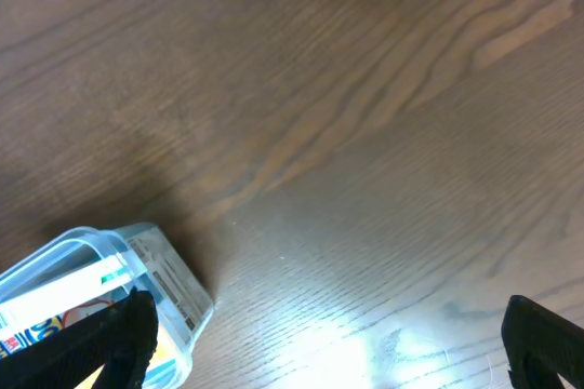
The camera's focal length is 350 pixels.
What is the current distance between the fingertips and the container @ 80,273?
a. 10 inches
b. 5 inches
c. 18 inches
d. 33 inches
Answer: a
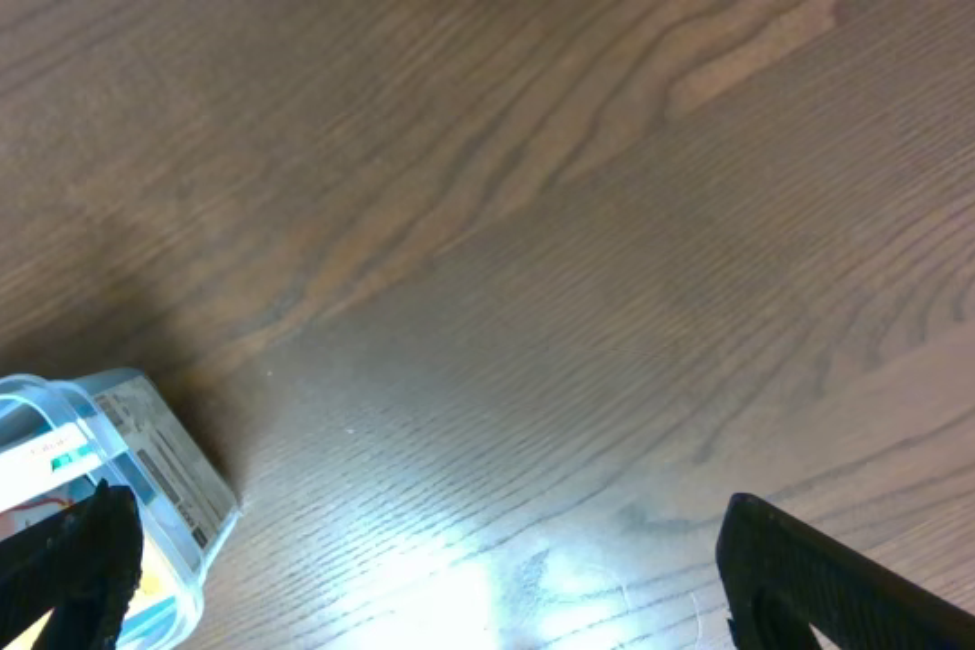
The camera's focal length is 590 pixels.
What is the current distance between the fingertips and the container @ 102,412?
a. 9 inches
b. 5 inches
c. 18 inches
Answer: a
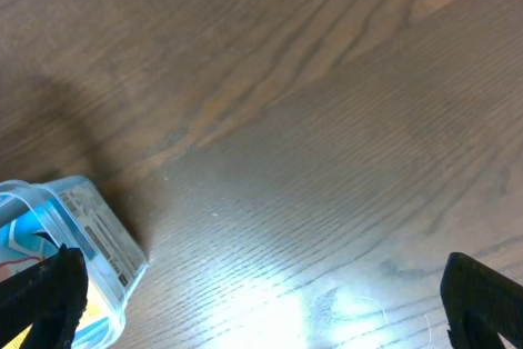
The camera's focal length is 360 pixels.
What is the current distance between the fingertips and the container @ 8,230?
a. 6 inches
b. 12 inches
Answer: b
